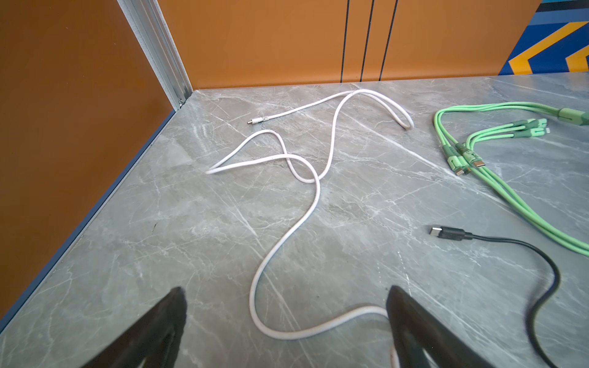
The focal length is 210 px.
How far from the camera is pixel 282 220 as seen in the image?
0.203 m

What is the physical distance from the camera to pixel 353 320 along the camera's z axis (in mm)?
145

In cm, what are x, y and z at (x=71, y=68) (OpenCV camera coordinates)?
(-26.9, -13.0, 25.6)

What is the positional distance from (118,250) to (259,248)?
0.138 m

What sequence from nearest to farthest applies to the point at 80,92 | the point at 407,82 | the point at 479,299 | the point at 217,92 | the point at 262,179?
the point at 479,299, the point at 262,179, the point at 80,92, the point at 407,82, the point at 217,92

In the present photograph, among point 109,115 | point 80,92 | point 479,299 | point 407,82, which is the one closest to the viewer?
point 479,299

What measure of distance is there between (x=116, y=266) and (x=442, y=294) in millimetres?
273

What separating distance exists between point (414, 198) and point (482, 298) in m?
0.086

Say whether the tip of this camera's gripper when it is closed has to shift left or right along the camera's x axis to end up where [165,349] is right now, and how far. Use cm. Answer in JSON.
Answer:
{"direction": "left", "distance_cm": 4.9}

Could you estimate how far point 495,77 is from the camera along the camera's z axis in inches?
13.09

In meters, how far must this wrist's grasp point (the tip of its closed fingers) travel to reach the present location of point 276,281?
0.077

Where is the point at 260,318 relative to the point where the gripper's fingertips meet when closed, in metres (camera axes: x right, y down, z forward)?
(-0.020, 0.045, 0.057)

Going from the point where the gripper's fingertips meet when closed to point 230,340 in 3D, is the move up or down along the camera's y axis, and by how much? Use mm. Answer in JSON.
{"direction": "down", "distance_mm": 55}

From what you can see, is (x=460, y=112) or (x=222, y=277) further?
(x=460, y=112)

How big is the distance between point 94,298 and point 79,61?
274 mm

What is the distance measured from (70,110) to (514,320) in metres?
0.462

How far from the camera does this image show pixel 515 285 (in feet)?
0.490

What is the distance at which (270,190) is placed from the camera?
229 mm

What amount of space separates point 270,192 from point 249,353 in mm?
131

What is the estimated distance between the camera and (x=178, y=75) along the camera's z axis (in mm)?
422

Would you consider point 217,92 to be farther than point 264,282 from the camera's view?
Yes

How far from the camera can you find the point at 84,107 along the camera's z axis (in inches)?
10.49

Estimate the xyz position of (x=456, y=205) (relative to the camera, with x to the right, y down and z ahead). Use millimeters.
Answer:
(158, 22, 195)

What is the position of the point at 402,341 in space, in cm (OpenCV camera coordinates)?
(4.6, 6.2, 8.4)

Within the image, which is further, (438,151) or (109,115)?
(109,115)

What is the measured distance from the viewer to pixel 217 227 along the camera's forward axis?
205mm

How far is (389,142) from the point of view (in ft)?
0.851
